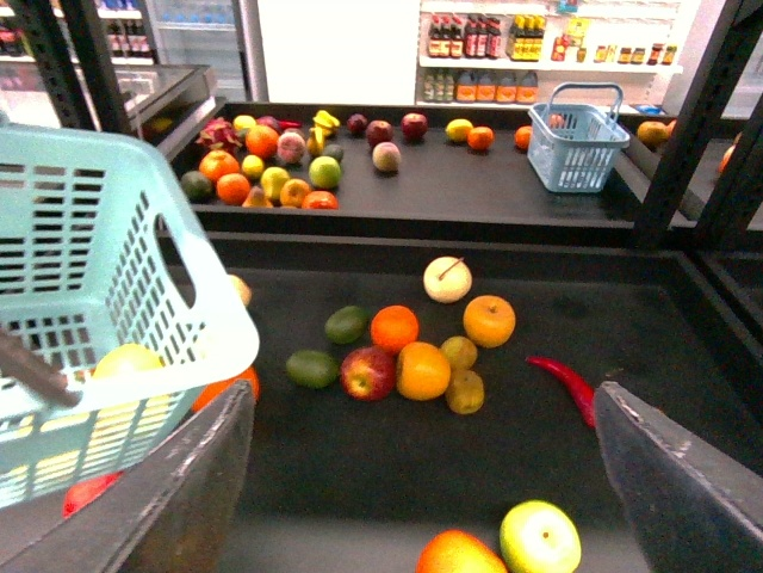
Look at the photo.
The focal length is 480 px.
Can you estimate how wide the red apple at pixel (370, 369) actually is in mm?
78 mm.
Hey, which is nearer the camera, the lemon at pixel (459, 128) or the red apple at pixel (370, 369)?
The red apple.
